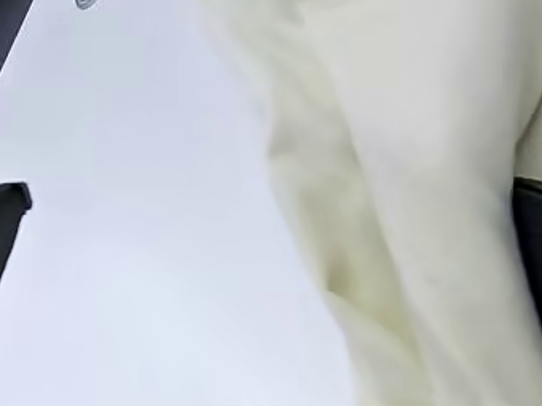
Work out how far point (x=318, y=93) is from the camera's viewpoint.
12.5 centimeters
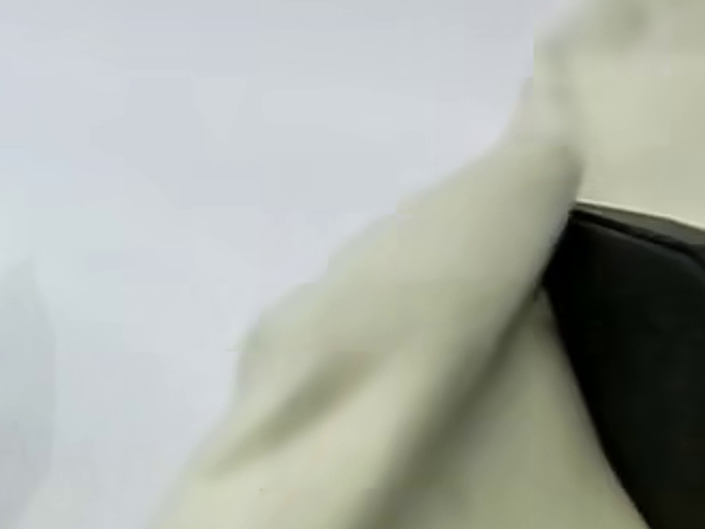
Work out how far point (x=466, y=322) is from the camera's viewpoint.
8.5 centimeters
